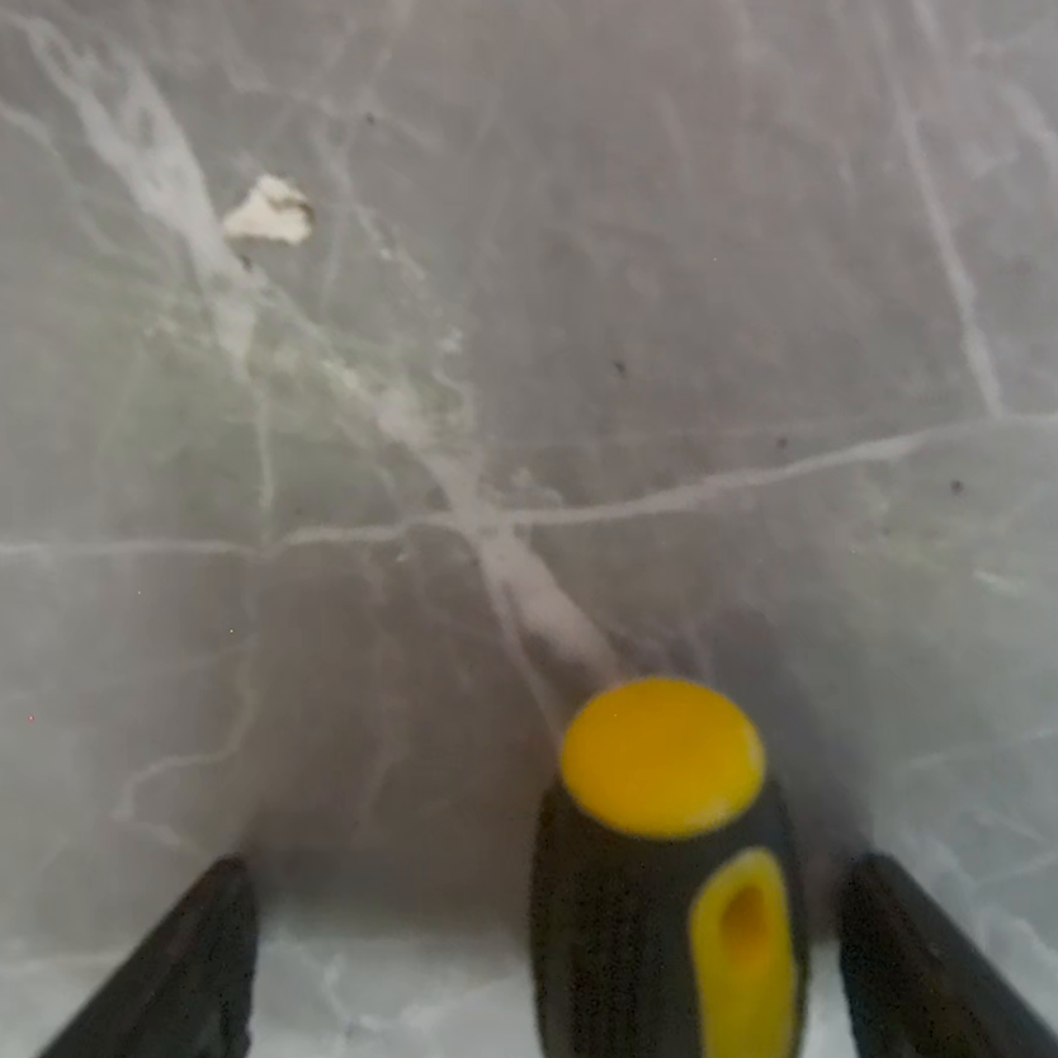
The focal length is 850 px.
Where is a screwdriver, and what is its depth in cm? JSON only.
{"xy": [665, 919], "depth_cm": 7.0}
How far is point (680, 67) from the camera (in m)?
0.076
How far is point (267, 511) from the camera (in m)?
0.086
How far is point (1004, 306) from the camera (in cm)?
8.1
